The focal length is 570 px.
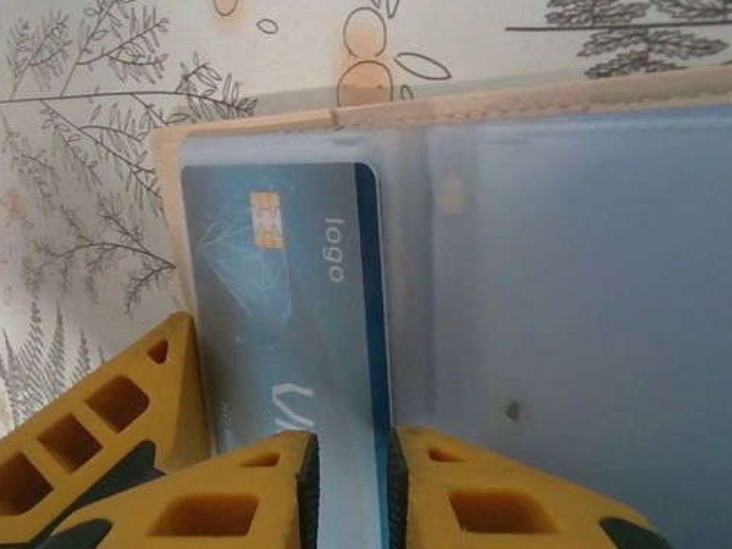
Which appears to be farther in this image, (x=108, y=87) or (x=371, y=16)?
(x=108, y=87)

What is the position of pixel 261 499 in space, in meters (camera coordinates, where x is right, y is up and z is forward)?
(-0.013, -0.027, 0.070)

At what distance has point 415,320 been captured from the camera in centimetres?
9.9

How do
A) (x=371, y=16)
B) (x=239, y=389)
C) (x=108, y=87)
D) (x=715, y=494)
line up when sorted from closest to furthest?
1. (x=715, y=494)
2. (x=371, y=16)
3. (x=239, y=389)
4. (x=108, y=87)

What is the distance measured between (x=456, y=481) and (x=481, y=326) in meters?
0.026

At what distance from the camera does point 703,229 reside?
6.9 centimetres

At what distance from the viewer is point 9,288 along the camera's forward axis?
0.237 m

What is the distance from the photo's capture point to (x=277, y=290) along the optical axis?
116mm

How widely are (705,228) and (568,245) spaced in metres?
0.017

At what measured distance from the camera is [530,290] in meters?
0.085

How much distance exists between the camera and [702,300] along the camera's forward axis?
2.79 inches

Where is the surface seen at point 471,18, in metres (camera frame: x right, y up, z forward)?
(0.016, 0.040, 0.086)

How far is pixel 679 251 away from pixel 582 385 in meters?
0.024

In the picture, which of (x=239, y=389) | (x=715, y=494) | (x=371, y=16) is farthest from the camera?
(x=239, y=389)

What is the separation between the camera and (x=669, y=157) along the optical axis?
2.72 inches

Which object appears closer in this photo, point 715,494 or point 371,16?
point 715,494

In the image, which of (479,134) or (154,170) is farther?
(154,170)

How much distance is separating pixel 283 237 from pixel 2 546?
0.072 m

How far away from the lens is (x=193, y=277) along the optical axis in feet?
0.444

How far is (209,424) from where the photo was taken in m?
0.144

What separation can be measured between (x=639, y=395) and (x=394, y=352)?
4.0 centimetres

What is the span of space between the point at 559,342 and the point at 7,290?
0.780 feet

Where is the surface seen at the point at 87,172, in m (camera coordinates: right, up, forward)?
(-0.087, 0.032, 0.172)
